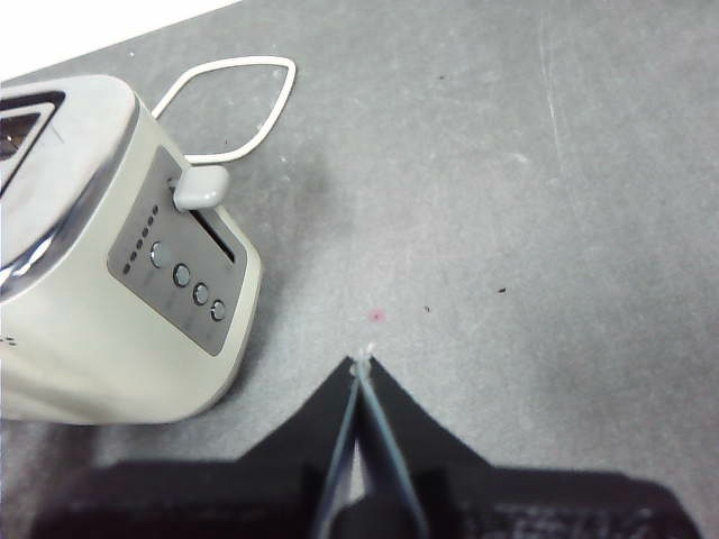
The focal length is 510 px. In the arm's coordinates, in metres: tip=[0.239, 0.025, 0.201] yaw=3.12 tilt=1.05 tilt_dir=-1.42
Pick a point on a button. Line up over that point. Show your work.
Button: at (182, 275)
Going straight down, the gripper lands at: (457, 519)
Error right in the image ≈ -0.130 m
Error up in the image ≈ 0.109 m
Image right, in the arm's axes = (cos(yaw), sin(yaw)) = (cos(3.12), sin(3.12)) = (-1.000, 0.022)
Image up, in the arm's axes = (-sin(yaw), cos(yaw)) = (-0.022, -1.000)
Move = error right · image right + error up · image up = -0.130 · (-1.000, 0.022) + 0.109 · (-0.022, -1.000) = (0.128, -0.112) m
Target = tip + move = (0.239, 0.025) + (0.128, -0.112) = (0.367, -0.087) m
Distance to move = √(0.128² + (-0.112)²) = 0.170 m
Lined up before the move (within 0.02 m)? 0.170 ≥ 0.02, so no
